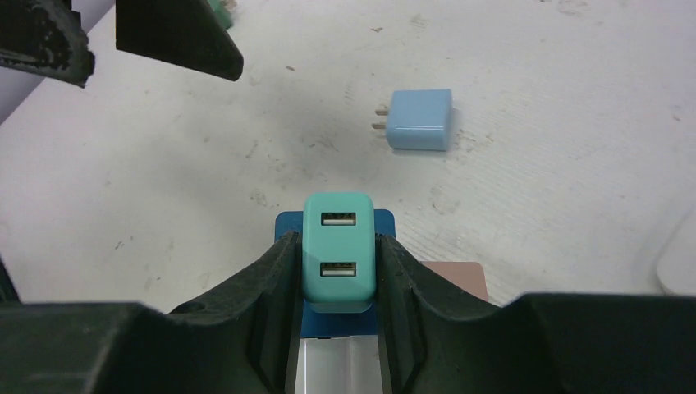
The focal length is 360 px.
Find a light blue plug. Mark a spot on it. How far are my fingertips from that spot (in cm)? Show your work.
Where the fingertips would meet: pixel (338, 240), depth ≈ 14.9 cm
Light blue plug: pixel (421, 107), depth ≈ 25.6 cm
Ahead = object depth − fingertip depth = 25.6 − 14.9 = 10.7 cm
Right of the fingertips ≈ 5.8 cm
Down from the fingertips ≈ -8.2 cm
Straight-line distance = √(ahead² + right² + down²) = √(10.7² + 5.8² + (-8.2)²) = 14.7 cm
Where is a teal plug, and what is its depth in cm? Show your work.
Position in the image: (339, 272)
Edge pixels: (338, 193), (338, 312)
Size in pixels = 312 − 193 = 119 px
Actual size ≈ 4.2 cm
Depth = focal length × actual size / size in pixels = 360 × 4.2 / 119 = 12.7 cm
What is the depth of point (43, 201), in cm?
40.8
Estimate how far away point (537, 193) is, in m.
0.232
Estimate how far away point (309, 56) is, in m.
0.354
